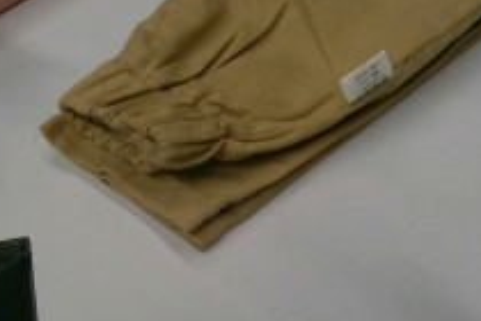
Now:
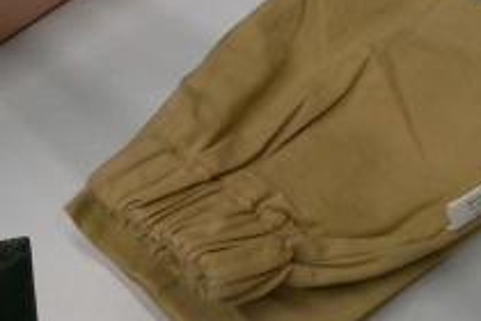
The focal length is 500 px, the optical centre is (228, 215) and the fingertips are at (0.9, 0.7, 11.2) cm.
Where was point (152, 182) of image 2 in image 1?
[113, 91]
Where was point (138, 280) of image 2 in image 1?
[104, 173]
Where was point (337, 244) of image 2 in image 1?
[262, 125]
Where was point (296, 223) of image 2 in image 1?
[229, 113]
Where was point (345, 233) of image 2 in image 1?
[268, 117]
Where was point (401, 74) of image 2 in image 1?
[314, 13]
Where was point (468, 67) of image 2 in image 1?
[368, 8]
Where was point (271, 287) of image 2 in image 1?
[209, 156]
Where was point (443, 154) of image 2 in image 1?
[345, 64]
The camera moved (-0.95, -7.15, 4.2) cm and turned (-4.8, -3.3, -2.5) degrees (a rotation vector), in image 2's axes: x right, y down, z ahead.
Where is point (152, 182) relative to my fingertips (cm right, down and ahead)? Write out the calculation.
Match in image 1: (113, 91)
Lens distortion: small
Without the rotation = (113, 91) rotated by (4.8, 3.3, 2.5) degrees = (147, 43)
Disparity in y = 43 - 182 = -139 px
Pixels from centre = 43 - 215 = -172 px
Depth = (focal length · move down - pixels from centre · move ahead) / disparity = (500 · (-7.15) - (-172) · 4.2) / (-139) = (-3575 - (-722.4)) / (-139) = -2852.6 / (-139) = 20.5 cm
Right of the camera = (x - centre x) · depth / focal length = (152 - 228) · 20.5 / 500 = -3.1 cm
Down from the camera = (y - centre y) · depth / focal length = (182 - 215) · 20.5 / 500 = -1.4 cm
From the fingertips = (right, down, depth) - fingertips = (-3.1, -1.4, 20.5) - (0.9, 0.7, 11.2) = (-4.0, -2.1, 9.3) cm
Would closing now pinch that exact spot? no
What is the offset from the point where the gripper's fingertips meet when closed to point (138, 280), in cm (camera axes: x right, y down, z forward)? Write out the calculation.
Match in image 1: (104, 173)
Lens distortion: small
Without the rotation = (104, 173) rotated by (4.8, 3.3, 2.5) degrees = (136, 126)
Disparity in y = 126 - 280 = -154 px
Pixels from centre = 126 - 215 = -89 px
Depth = (focal length · move down - pixels from centre · move ahead) / disparity = (500 · (-7.15) - (-89) · 4.2) / (-154) = (-3575 - (-373.8)) / (-154) = -3201.2 / (-154) = 20.8 cm
Right of the camera = (x - centre x) · depth / focal length = (138 - 228) · 20.8 / 500 = -3.7 cm
Down from the camera = (y - centre y) · depth / focal length = (280 - 215) · 20.8 / 500 = 2.7 cm
From the fingertips = (right, down, depth) - fingertips = (-3.7, 2.7, 20.8) - (0.9, 0.7, 11.2) = (-4.6, 2.0, 9.6) cm
Would closing now pinch that exact spot? no
